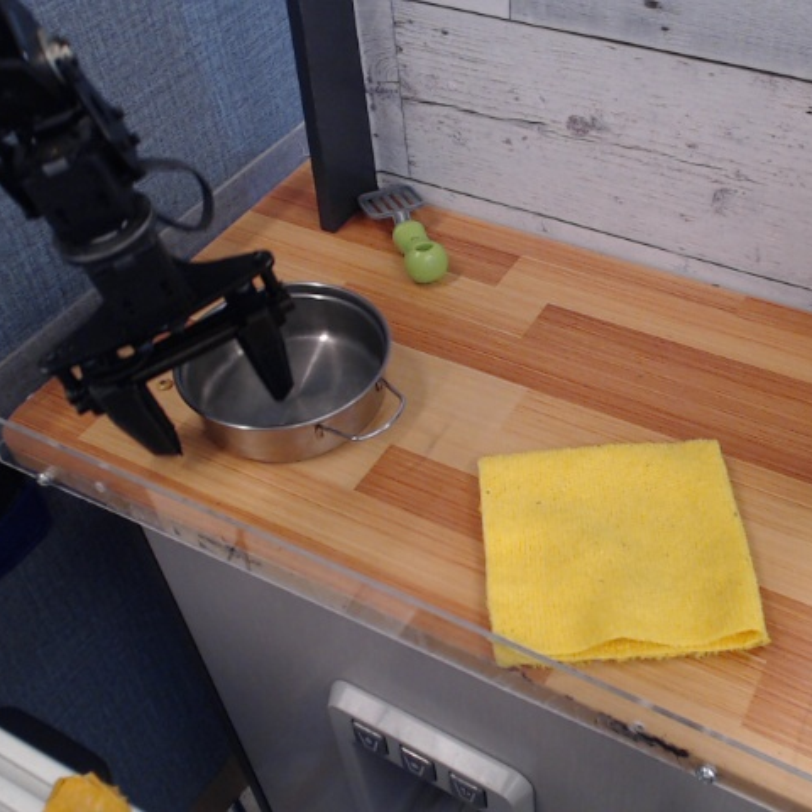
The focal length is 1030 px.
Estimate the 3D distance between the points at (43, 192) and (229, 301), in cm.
9.7
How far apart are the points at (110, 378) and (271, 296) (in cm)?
7.4
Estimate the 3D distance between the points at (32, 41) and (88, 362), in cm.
14.5
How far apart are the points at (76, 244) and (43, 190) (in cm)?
2.5
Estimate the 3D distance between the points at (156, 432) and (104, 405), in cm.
2.8
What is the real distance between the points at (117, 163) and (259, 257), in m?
0.071
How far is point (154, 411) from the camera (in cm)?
45.7
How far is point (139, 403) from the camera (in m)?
0.433
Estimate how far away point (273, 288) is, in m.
0.445
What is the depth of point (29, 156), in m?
0.370
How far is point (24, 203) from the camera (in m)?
0.376
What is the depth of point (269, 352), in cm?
45.0
